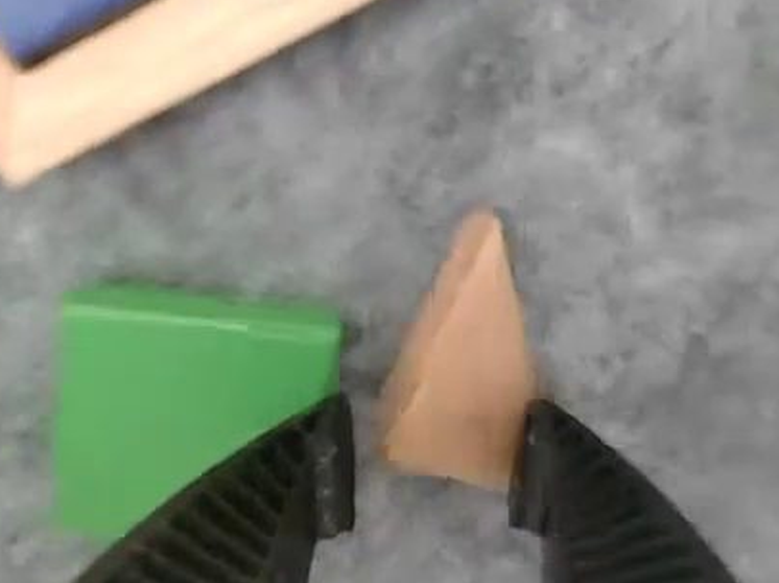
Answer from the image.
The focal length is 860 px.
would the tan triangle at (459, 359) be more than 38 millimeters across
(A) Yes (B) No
(B)
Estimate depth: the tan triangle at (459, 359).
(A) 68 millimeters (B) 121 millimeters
(B)
